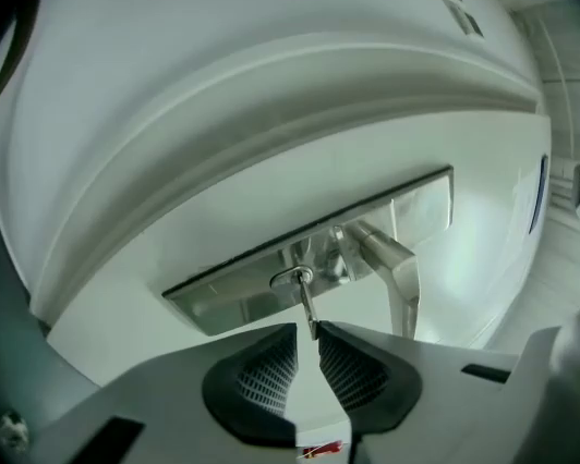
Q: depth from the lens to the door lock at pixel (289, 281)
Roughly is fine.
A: 0.14 m
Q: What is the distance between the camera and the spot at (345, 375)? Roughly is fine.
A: 0.07 m
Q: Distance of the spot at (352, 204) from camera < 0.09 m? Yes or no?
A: No
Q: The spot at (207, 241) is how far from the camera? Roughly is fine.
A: 0.13 m
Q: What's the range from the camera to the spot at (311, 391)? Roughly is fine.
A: 0.25 m
